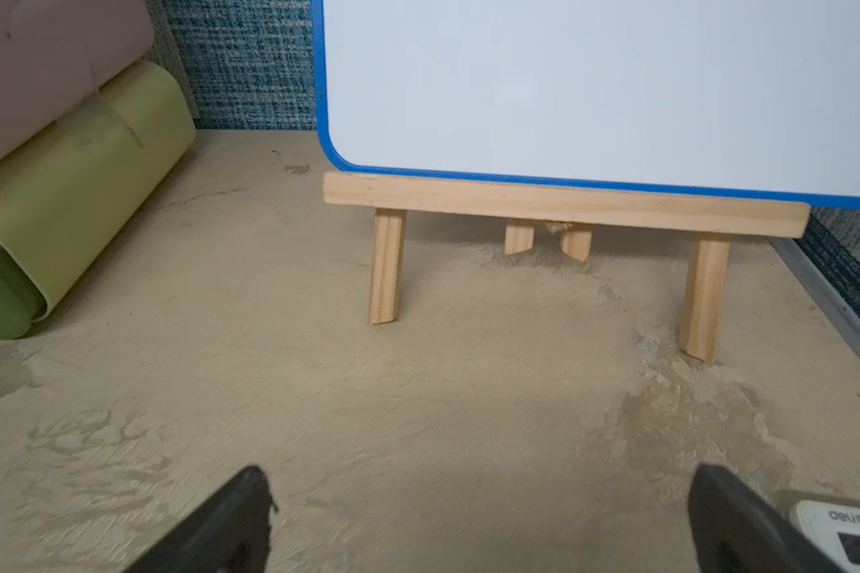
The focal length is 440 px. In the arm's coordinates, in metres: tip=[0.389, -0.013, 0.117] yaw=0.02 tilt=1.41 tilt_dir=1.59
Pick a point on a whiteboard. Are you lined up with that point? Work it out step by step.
Whiteboard: pixel (662, 26)
Spot straight below the gripper: below the image
Gap right in the image ≈ 0.076 m
Gap up in the image ≈ 0.165 m
Image right, in the arm's axes = (cos(yaw), sin(yaw)) = (cos(0.02), sin(0.02)) = (1.000, 0.020)
Image up, in the arm's axes = (-sin(yaw), cos(yaw)) = (-0.020, 1.000)
Move = gap right · image right + gap up · image up = 0.076 · (1.000, 0.020) + 0.165 · (-0.020, 1.000) = (0.073, 0.167) m
New position = tip + move = (0.389, -0.013) + (0.073, 0.167) = (0.462, 0.154) m
Distance to move = √(0.073² + 0.167²) = 0.182 m
Lined up (within 0.02 m)? 0.182 ≥ 0.02, so no
